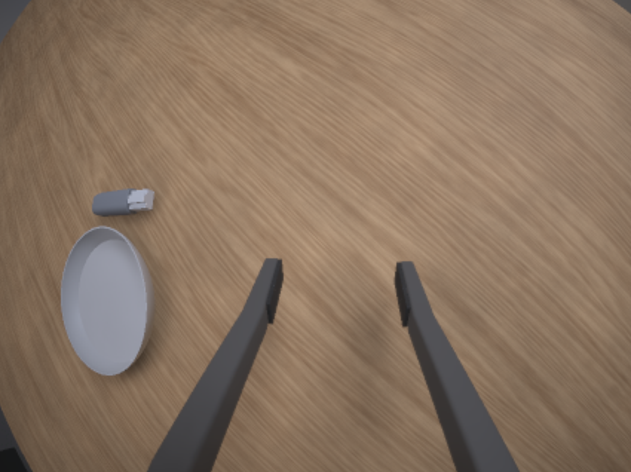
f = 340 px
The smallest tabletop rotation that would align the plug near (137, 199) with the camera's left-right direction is 1°.
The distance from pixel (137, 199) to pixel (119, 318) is 8 centimeters.
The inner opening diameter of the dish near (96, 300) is 9 centimeters.
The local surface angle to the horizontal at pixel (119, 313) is 0°.
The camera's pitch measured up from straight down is 18°.
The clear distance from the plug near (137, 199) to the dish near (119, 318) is 1 centimeter.
